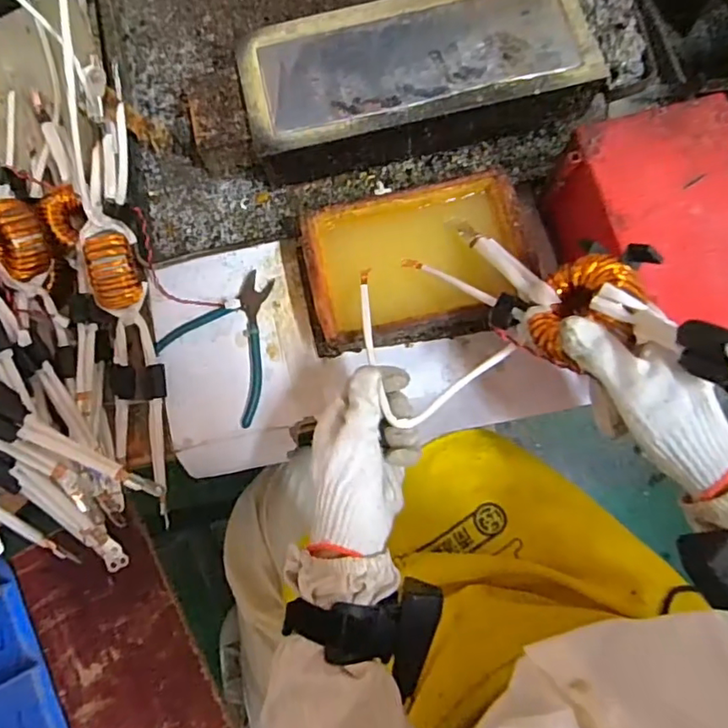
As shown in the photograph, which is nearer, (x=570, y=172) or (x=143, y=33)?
(x=570, y=172)

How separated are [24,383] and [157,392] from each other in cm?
11.4

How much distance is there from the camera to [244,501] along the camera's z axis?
69.9 centimetres

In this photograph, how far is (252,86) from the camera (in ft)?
1.749

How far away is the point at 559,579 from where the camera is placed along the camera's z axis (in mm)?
507

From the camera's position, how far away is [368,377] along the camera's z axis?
1.438 ft

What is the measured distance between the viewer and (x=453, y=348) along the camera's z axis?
56.6cm

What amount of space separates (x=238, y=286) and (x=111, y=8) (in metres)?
0.390

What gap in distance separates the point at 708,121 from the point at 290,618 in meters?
0.516

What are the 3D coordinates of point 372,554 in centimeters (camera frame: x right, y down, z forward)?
(0.6, 12.8, 40.2)

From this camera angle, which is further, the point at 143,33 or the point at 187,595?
the point at 187,595

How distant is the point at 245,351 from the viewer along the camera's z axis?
22.80 inches

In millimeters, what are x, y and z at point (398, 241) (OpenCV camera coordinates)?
(32, -119, 531)

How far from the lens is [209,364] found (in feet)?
1.890

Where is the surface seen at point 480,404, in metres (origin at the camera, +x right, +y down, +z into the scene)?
(0.110, 0.035, 0.545)

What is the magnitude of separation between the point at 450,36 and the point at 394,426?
0.386m

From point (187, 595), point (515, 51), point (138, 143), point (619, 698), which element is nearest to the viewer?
point (619, 698)

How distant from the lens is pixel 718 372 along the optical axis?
30.1 cm

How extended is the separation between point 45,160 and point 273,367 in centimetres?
34.8

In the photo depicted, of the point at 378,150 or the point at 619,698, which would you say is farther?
the point at 378,150

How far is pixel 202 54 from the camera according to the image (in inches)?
25.12

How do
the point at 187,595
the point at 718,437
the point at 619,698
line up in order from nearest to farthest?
the point at 619,698
the point at 718,437
the point at 187,595

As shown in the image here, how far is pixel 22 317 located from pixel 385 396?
0.367 meters
